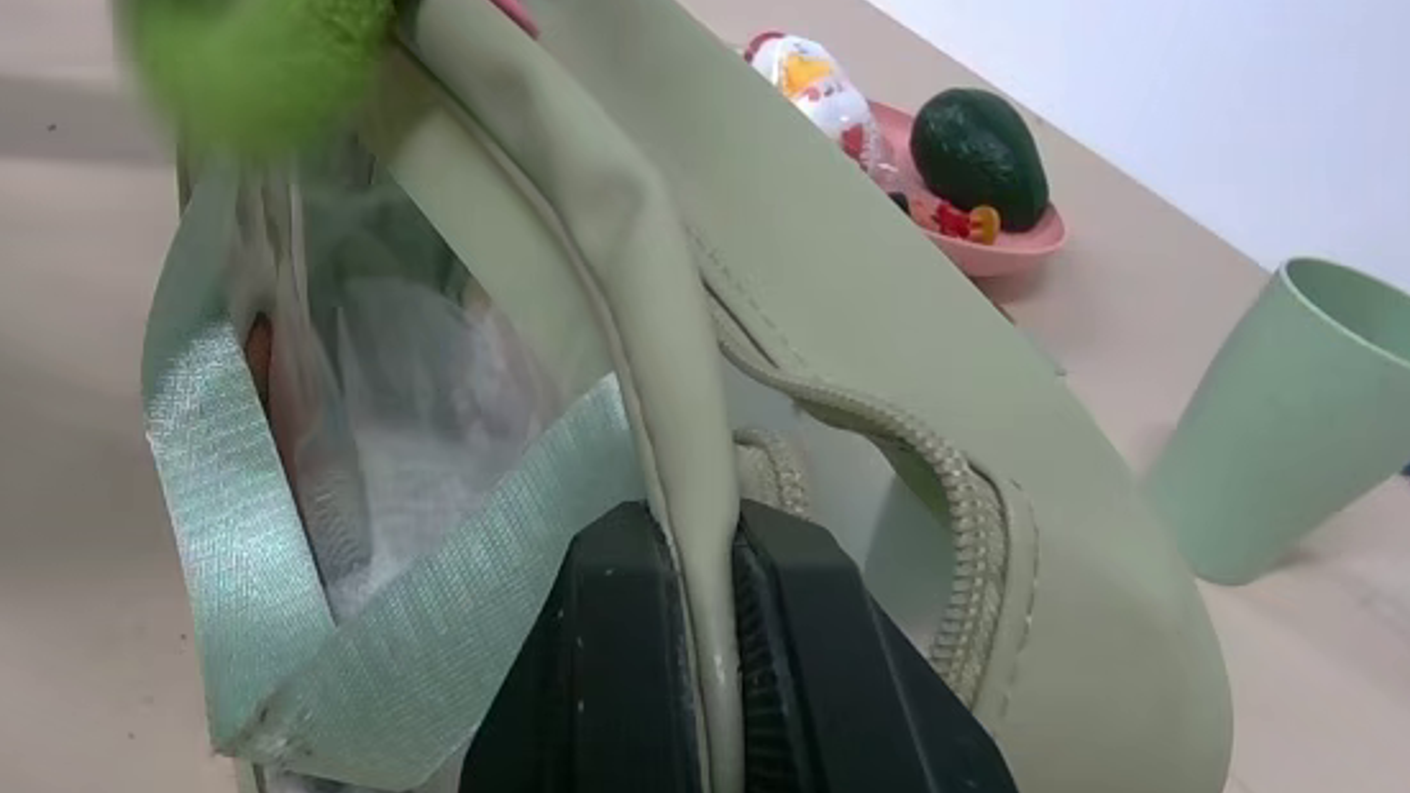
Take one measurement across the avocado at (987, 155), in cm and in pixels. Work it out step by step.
True size ≈ 7.9 cm
Edge pixels: (915, 120), (1048, 186)
Apparent size = √((1048 - 915)² + (186 - 120)²) = 148 px
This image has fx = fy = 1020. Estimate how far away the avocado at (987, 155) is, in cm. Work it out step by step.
Depth = focal length · true size / apparent size = 1020 · 7.9 / 148 = 54.4 cm
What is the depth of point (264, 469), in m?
0.17
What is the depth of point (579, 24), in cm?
16.0
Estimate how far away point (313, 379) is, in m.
0.18
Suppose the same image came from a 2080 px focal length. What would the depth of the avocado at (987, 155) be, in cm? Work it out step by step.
Depth = focal length · true size / apparent size = 2080 · 7.9 / 148 = 111.0 cm
